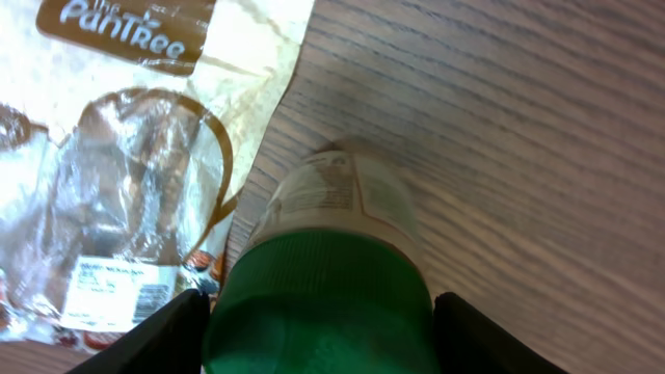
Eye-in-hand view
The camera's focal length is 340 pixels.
To bring the beige PanTree pouch near (143, 81) to the middle of the view, should the image content be dragged right or left? Answer: right
Which side of the green lid near (324, 308) is the barcode label near (153, 294) on, left or right? Answer: left
Would pushing the beige PanTree pouch near (143, 81) to the left, as seen from the camera, move it toward the green lid near (324, 308)? Answer: no
After exchanging the positions of the barcode label near (153, 294) and the green lid near (324, 308), would the camera see the green lid near (324, 308) as the more distant of the two? Answer: yes
If a tool sits on the right side of the barcode label near (153, 294) in the camera's view and pushes it sideways, will the barcode label near (153, 294) move away from the gripper? Answer: yes
Would the barcode label near (153, 294) need a longer hook than the green lid near (324, 308) to pull it in to the camera? Answer: yes
